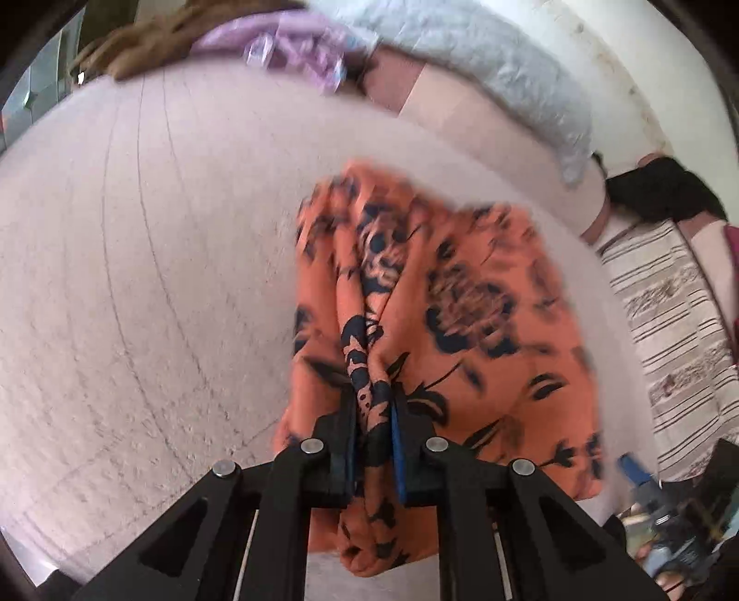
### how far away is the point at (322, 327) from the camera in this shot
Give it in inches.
Approx. 5.1 inches

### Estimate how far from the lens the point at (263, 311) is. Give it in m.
Approx. 0.185 metres

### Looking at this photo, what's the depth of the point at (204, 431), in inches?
Approx. 5.2 inches

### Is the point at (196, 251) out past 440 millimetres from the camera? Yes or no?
No

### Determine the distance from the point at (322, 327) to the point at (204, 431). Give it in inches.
Approx. 3.7 inches

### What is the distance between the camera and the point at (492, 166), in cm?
Approx. 44.7 centimetres

